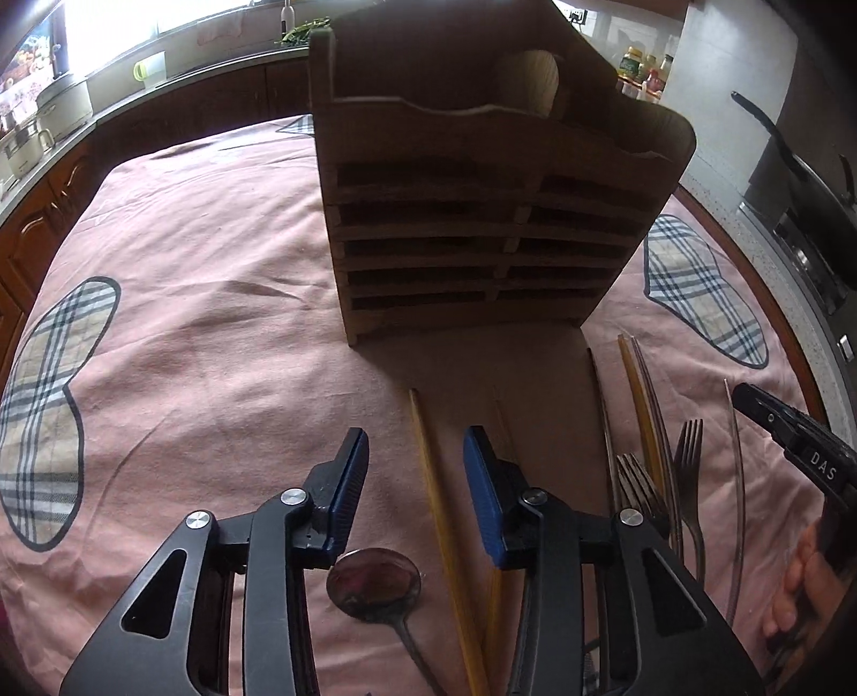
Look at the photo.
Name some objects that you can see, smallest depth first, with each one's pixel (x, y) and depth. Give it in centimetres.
1. metal spoon: [369, 585]; 9.5 cm
2. wooden utensil holder: [487, 213]; 10.7 cm
3. metal fork: [640, 492]; 12.5 cm

